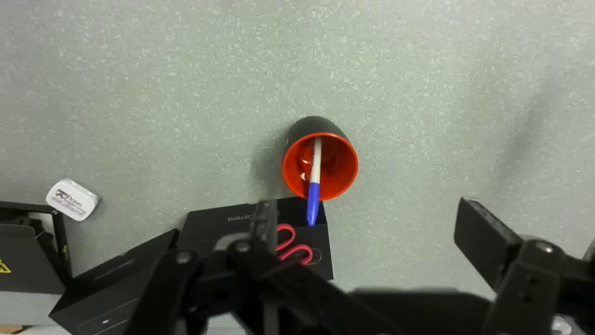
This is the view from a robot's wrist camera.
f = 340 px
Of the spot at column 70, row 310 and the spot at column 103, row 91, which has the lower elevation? It's the spot at column 103, row 91.
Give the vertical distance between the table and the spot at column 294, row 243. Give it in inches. It's 3.0 in up.
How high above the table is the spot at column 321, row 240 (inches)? It's 2.9 in up.
